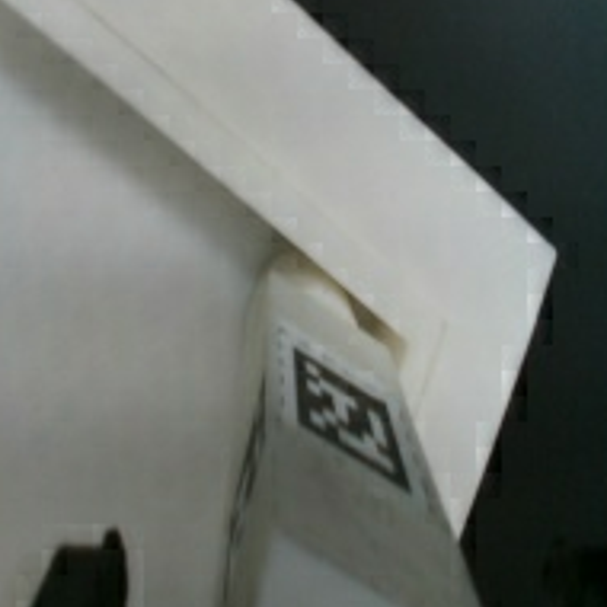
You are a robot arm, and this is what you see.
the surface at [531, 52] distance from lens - 14.5 cm.
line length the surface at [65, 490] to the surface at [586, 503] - 16.8 cm.
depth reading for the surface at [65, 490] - 15.5 cm.
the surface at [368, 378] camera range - 10.6 cm.
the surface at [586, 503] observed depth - 16.9 cm.
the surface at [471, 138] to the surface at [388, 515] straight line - 9.4 cm.
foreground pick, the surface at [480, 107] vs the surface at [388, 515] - The surface at [388, 515].
